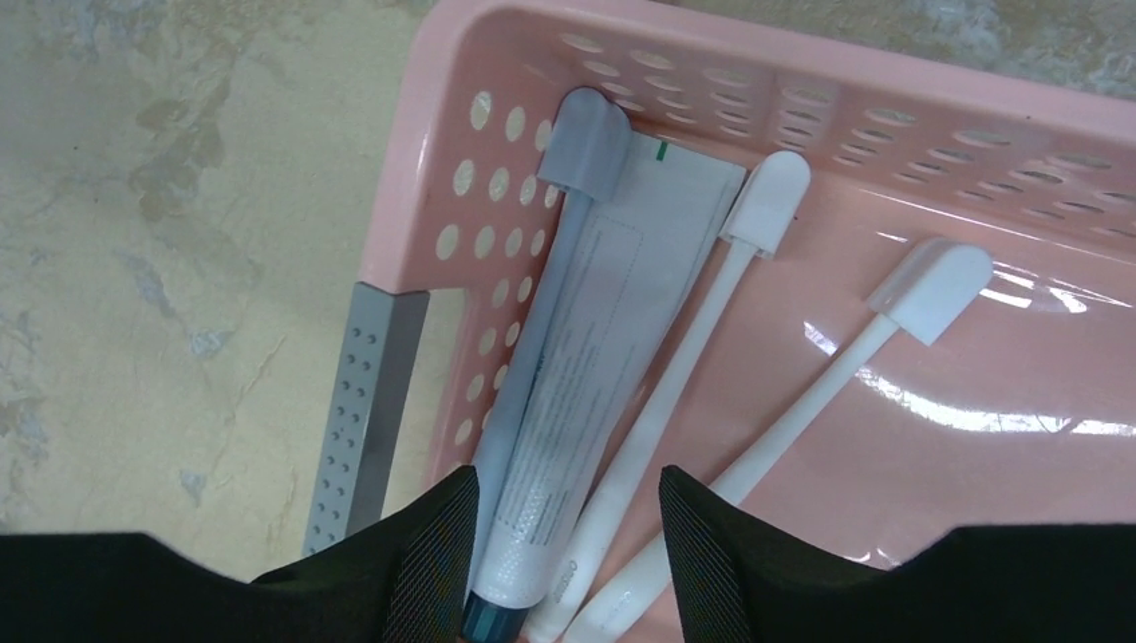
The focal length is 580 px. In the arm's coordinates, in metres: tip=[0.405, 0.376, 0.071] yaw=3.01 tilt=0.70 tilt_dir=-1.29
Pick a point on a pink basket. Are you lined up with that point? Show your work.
Pink basket: at (979, 429)
Going straight down, the gripper lands at: (603, 436)
Offset right in the image: about 0.106 m
Offset up in the image: about 0.005 m
Image right, in the arm's axes = (cos(yaw), sin(yaw)) = (cos(3.01), sin(3.01)) = (-0.991, 0.131)
Image up, in the arm's axes = (-sin(yaw), cos(yaw)) = (-0.131, -0.991)
Move = offset right * image right + offset up * image up = 0.106 * (-0.991, 0.131) + 0.005 * (-0.131, -0.991) = (-0.106, 0.009) m
Target = tip + move = (0.405, 0.376) + (-0.106, 0.009) = (0.299, 0.385) m
Distance to move = sqrt((-0.106)^2 + 0.009^2) = 0.106 m
Lined up (within 0.02 m)? 0.106 >= 0.02, so no
